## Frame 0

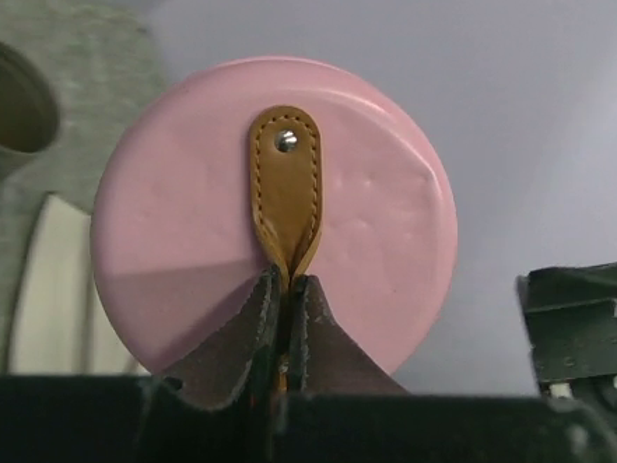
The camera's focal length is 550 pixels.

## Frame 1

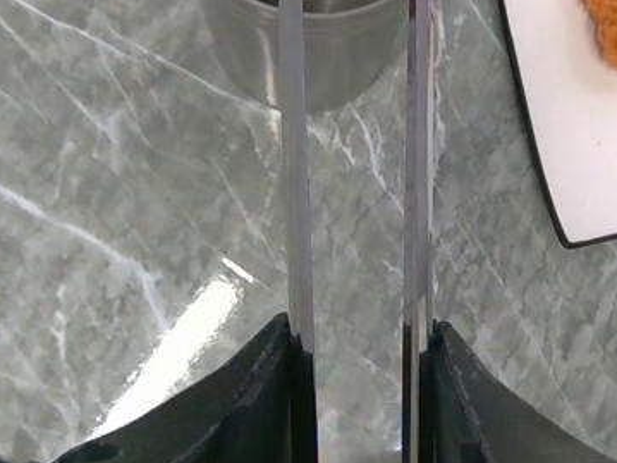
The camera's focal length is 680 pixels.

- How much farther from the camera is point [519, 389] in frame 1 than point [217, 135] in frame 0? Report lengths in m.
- 0.249 meters
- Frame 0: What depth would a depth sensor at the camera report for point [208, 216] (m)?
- 0.152 meters
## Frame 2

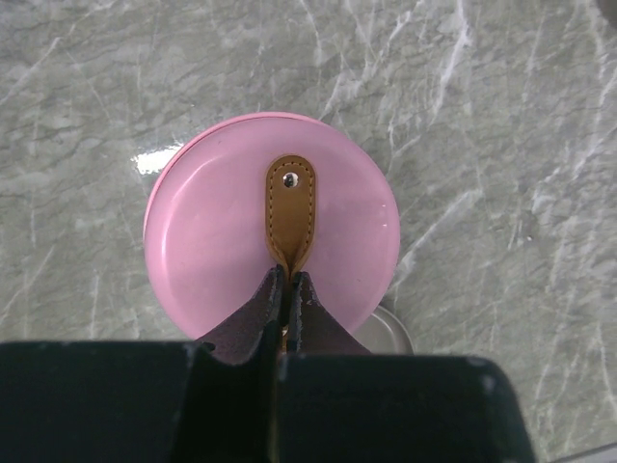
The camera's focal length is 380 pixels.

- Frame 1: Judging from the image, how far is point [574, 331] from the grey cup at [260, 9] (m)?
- 0.274 meters
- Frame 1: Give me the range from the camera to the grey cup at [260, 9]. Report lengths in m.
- 0.249 meters
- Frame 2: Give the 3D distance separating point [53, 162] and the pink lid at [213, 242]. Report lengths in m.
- 0.217 meters
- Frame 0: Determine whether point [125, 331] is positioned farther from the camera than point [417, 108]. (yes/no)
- No
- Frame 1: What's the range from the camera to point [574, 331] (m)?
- 0.398 meters
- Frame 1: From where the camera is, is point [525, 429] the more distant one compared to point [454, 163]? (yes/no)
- No
